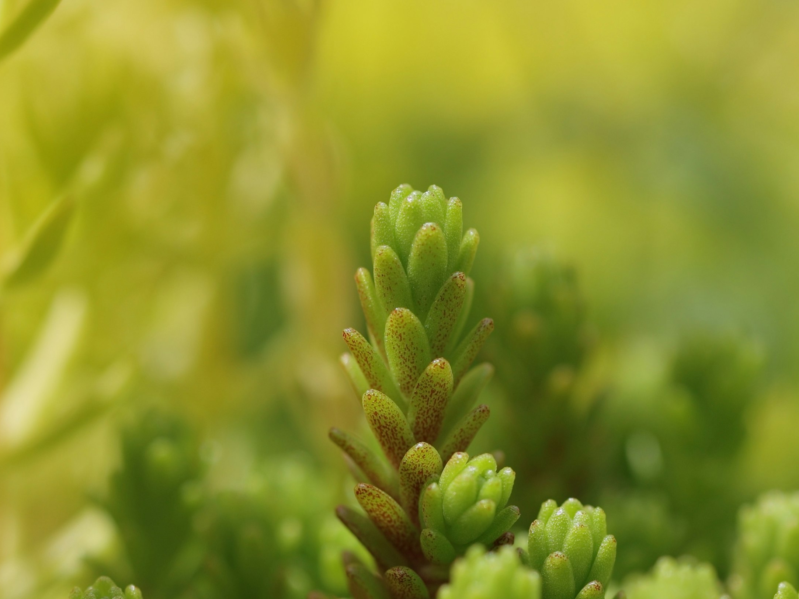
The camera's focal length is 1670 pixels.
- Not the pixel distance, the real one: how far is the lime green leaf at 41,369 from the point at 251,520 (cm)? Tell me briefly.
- Close to 2.5 centimetres.
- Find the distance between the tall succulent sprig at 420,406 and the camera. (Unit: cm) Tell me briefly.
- It's roughly 9.5 centimetres from the lens.
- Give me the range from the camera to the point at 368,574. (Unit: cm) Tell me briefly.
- The point at 368,574 sits about 9.6 centimetres away.
